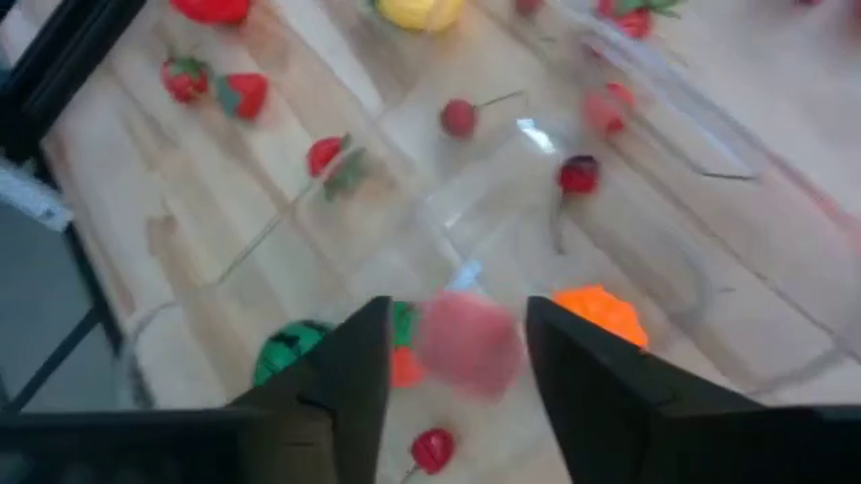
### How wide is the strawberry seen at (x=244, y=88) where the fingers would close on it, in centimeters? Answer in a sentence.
The strawberry seen at (x=244, y=88) is roughly 3.5 cm across.

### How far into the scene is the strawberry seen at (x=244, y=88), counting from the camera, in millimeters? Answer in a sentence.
Along the camera's viewing axis, the strawberry seen at (x=244, y=88) is 321 mm out.

